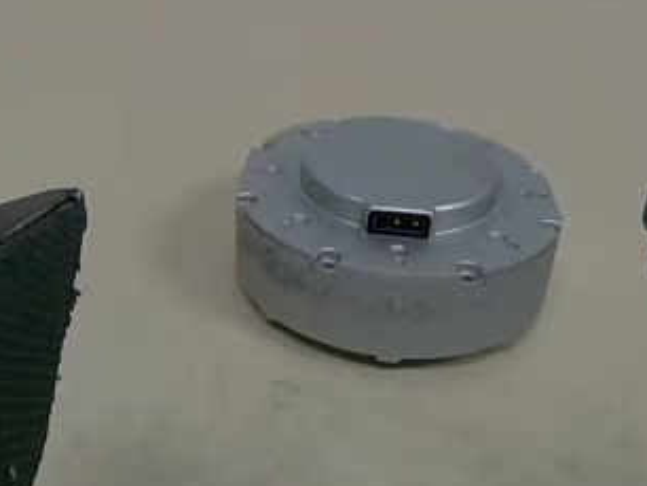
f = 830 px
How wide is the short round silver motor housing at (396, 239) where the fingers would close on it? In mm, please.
approx. 81 mm
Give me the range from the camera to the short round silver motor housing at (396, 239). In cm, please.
approx. 20.6 cm
